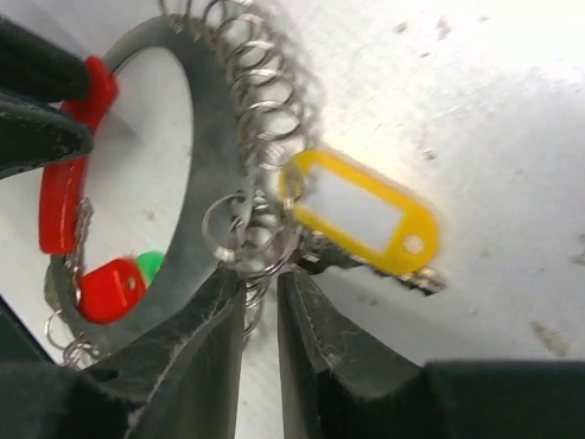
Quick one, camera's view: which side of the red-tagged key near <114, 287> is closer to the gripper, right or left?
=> right
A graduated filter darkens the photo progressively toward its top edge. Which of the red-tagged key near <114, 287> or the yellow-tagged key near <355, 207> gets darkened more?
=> the yellow-tagged key
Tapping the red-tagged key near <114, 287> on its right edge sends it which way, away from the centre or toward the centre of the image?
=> away from the centre
